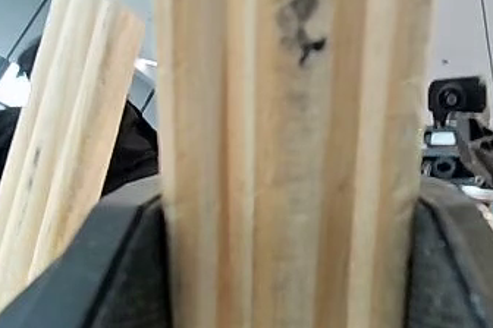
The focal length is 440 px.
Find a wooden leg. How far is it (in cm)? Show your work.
Pixel: (294, 2)
Edges: (163, 169), (417, 169)
Size in the image = 417 - 163 = 254 px
Physical size ~ 4.2 cm
Distance = focal length * physical size / size in the image = 440 * 4.2 / 254 = 7.3 cm
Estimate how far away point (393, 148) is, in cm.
7.2
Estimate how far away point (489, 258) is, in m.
0.063
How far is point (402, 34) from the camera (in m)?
0.069
